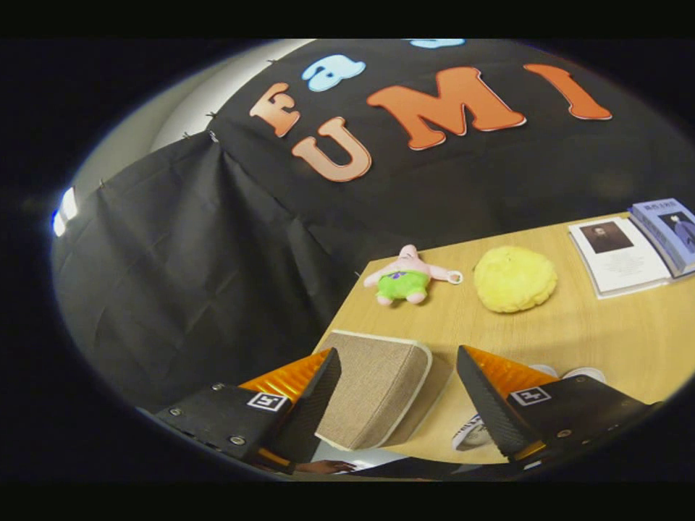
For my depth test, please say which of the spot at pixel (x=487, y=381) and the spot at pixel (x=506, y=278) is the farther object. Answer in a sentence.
Checking the spot at pixel (x=487, y=381) against the spot at pixel (x=506, y=278), the farther from the camera turns out to be the spot at pixel (x=506, y=278).
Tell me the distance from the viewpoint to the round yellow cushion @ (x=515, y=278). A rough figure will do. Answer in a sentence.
Relative to the camera, the round yellow cushion @ (x=515, y=278) sits at a depth of 329 millimeters.
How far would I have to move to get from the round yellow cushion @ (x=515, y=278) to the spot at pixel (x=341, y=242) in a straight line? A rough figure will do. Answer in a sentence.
The estimated distance from the spot at pixel (x=341, y=242) to the round yellow cushion @ (x=515, y=278) is 874 millimeters.
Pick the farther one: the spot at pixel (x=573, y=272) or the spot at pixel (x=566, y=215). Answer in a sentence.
For the spot at pixel (x=573, y=272) versus the spot at pixel (x=566, y=215), the deeper object is the spot at pixel (x=566, y=215).
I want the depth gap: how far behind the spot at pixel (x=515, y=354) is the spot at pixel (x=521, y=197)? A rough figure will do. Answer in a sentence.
Measured from the camera, the spot at pixel (x=521, y=197) sits behind the spot at pixel (x=515, y=354) by 238 millimeters.
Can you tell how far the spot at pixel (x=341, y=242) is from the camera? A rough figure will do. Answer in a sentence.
In this image, the depth of the spot at pixel (x=341, y=242) is roughly 1135 millimeters.
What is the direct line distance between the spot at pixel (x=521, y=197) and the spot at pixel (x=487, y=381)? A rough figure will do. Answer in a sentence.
From the spot at pixel (x=521, y=197) to the spot at pixel (x=487, y=381) it is 705 millimeters.
